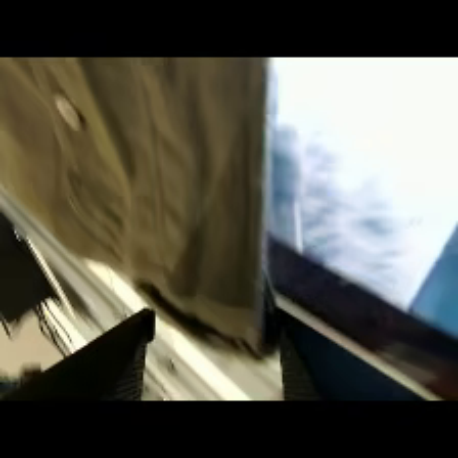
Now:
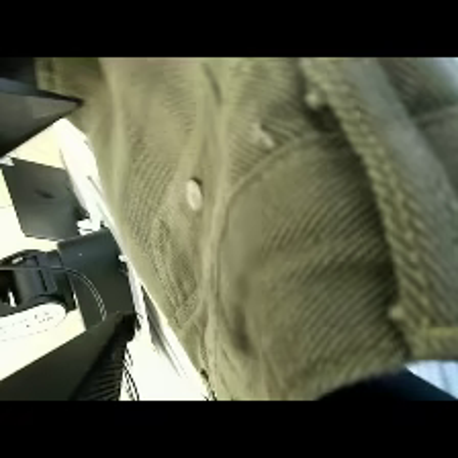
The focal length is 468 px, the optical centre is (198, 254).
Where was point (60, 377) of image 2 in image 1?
on the gripper
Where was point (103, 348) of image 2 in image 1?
on the gripper
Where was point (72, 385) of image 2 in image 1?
on the gripper
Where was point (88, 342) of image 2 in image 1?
on the gripper
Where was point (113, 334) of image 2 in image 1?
on the gripper
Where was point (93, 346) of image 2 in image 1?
on the gripper
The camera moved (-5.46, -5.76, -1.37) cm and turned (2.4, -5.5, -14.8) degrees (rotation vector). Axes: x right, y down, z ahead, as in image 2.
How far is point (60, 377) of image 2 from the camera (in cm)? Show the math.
In image 1: it moves with the camera, so can't triangulate
Depth by eye ~ 11.3 cm
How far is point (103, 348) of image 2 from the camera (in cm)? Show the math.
In image 1: it moves with the camera, so can't triangulate
Depth by eye ~ 13.4 cm
